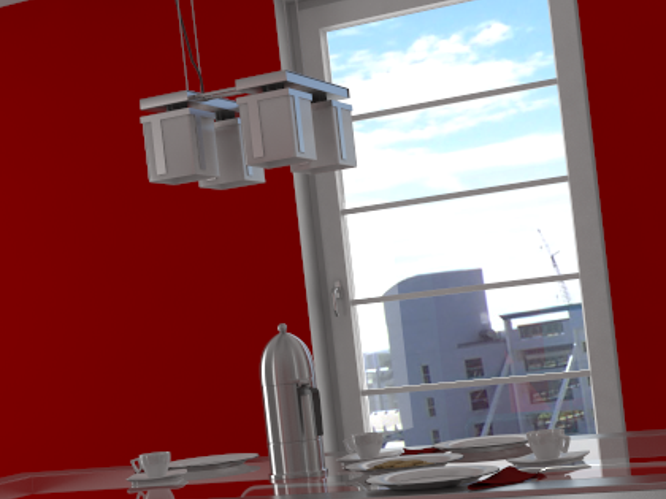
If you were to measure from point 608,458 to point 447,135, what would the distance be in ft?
7.97

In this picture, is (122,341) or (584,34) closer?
(584,34)

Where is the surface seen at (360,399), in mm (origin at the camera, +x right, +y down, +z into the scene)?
(94, 512, 4777)

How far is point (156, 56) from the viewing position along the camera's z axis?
4970 millimetres

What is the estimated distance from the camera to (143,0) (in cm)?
499

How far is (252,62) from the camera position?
15.8 feet

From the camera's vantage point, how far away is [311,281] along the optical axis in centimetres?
479

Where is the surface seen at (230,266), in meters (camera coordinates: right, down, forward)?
(-0.35, 0.06, 4.85)

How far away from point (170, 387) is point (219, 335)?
0.90 ft

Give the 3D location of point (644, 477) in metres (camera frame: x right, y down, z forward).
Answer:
(0.45, 0.33, 2.07)

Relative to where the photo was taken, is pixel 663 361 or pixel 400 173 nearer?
pixel 663 361

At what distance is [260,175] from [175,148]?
0.28 m

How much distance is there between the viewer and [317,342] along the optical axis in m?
4.77

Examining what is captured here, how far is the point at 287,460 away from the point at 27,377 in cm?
280

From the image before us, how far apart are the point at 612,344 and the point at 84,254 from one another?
190 cm

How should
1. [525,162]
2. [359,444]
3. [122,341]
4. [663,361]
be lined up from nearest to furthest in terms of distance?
[359,444], [663,361], [525,162], [122,341]

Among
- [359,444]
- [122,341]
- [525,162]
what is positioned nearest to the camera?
[359,444]

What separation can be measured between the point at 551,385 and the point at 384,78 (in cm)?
116

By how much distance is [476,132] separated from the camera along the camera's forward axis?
15.3 ft

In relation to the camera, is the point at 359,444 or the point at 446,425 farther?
the point at 446,425

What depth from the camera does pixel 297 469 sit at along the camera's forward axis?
8.44ft

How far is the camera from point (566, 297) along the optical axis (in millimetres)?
4532

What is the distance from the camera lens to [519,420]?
4.58 m
